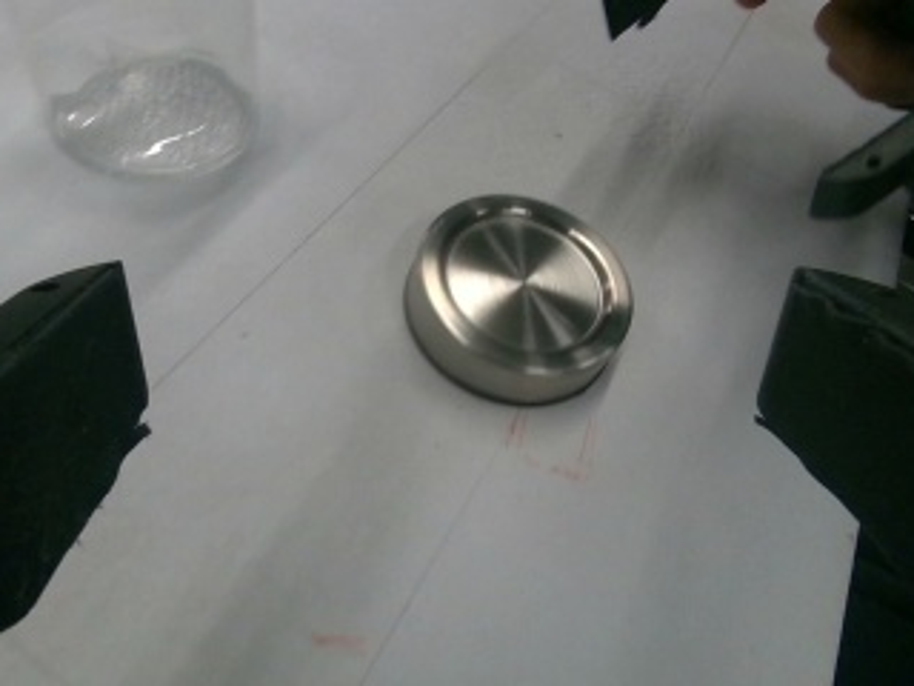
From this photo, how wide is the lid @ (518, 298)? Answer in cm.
6.9 centimeters
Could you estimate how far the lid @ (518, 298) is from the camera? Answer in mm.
194 millimeters
